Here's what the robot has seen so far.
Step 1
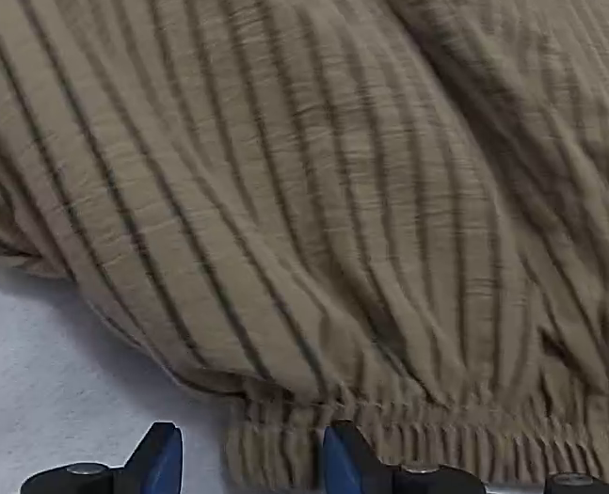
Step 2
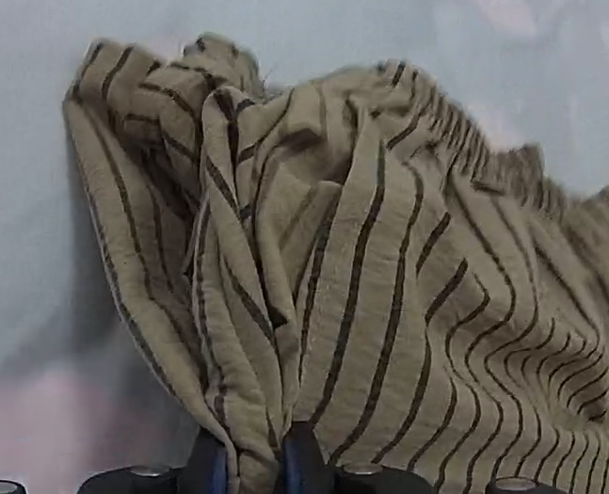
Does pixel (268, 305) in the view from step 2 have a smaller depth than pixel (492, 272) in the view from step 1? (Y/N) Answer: Y.
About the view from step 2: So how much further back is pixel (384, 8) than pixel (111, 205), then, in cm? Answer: 17.3 cm.
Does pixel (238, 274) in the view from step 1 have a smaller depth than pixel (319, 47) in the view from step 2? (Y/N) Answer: Y.
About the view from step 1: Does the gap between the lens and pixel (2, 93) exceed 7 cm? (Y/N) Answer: Y.
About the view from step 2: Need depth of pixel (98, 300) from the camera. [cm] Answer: 22.3 cm.
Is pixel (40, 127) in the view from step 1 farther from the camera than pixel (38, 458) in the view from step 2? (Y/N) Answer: N.
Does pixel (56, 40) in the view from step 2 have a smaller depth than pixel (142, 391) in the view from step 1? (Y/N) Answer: N.
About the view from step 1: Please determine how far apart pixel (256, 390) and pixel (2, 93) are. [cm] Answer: 9.9 cm.
